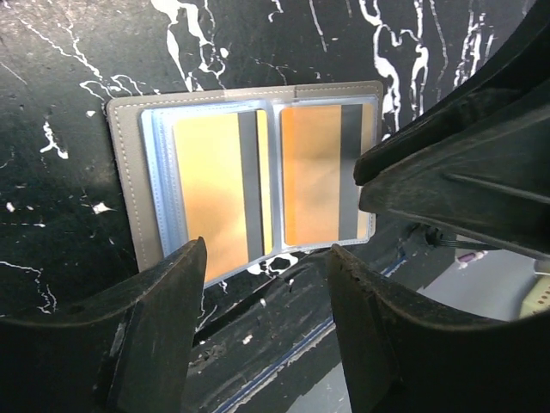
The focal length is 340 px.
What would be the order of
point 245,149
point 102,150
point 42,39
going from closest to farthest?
1. point 42,39
2. point 102,150
3. point 245,149

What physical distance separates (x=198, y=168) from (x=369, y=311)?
112 mm

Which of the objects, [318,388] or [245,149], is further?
[318,388]

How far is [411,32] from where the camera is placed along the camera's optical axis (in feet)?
0.820

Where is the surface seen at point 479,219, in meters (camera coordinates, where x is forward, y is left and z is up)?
(0.142, -0.090, -0.005)

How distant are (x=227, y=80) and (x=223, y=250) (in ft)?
0.300

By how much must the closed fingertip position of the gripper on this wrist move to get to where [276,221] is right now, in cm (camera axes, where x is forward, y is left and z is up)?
(5.5, -0.6, 1.1)

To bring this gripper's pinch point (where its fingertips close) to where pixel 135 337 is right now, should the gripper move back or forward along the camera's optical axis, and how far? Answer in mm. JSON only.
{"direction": "back", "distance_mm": 73}

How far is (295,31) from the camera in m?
0.193

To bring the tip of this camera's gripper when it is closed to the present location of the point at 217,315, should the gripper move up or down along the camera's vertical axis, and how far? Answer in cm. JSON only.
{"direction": "down", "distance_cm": 4.9}

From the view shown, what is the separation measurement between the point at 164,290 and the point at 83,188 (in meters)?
0.083

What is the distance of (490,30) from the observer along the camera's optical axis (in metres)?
0.313

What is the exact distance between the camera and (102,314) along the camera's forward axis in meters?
0.072

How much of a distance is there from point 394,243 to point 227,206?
19.5 cm

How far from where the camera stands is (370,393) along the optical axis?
8.7cm

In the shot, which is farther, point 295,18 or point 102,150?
point 295,18

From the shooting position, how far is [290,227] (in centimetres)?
21.0

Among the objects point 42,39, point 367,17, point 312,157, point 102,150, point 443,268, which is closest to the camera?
point 42,39

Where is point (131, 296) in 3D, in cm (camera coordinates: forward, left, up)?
(8.7, 3.5, -2.3)

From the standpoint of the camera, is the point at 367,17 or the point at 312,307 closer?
the point at 367,17

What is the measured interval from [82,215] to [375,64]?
210mm

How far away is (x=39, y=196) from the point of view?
0.466 ft

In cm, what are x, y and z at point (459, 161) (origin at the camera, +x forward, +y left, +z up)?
(13.0, -7.4, 1.9)

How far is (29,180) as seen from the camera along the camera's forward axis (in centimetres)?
13.8

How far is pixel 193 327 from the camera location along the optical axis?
5.23 inches

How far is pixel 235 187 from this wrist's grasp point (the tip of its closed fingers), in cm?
4.8

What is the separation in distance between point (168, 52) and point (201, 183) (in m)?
0.063
